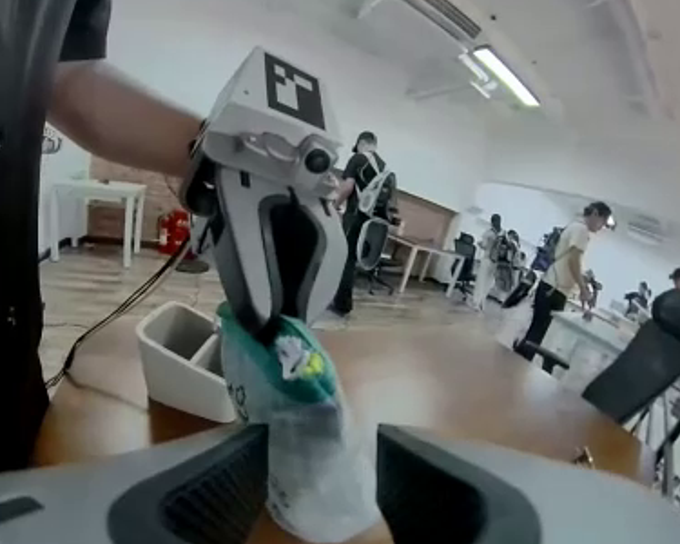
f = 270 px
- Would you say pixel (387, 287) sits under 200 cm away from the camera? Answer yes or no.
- no
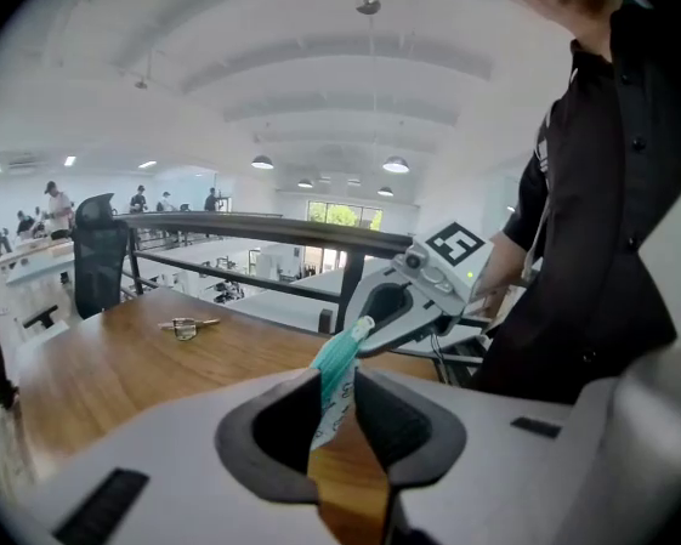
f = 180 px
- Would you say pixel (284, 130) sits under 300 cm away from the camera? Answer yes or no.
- no
